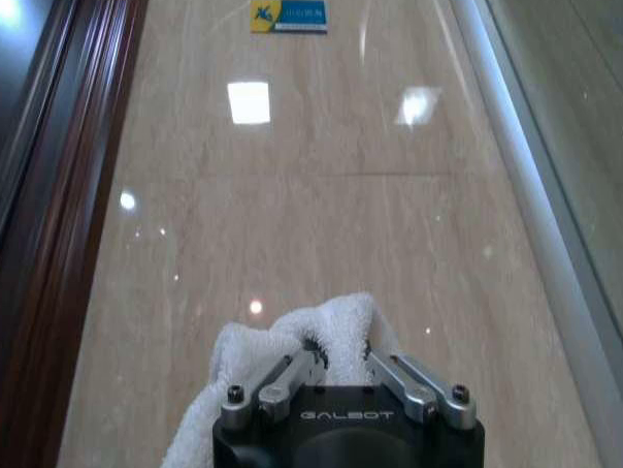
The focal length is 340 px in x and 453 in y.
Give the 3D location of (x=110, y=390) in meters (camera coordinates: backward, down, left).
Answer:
(-0.328, 0.114, 0.196)

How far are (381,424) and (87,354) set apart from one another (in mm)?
334

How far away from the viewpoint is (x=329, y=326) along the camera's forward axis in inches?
7.43

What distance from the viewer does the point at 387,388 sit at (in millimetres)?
148

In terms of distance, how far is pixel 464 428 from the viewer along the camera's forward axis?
125 mm

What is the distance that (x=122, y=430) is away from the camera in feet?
1.037

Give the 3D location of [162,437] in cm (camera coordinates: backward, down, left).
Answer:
(-31.4, 14.3, 14.0)

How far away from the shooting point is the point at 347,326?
18.7 cm

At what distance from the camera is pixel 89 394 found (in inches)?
12.85

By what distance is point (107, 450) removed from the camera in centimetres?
30.9

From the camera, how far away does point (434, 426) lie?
12.7cm

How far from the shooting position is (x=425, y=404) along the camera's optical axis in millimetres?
127

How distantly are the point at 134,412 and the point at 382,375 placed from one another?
0.894 feet

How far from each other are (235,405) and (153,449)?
24.0cm

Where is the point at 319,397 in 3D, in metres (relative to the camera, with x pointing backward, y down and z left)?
(-0.140, 0.051, -0.003)
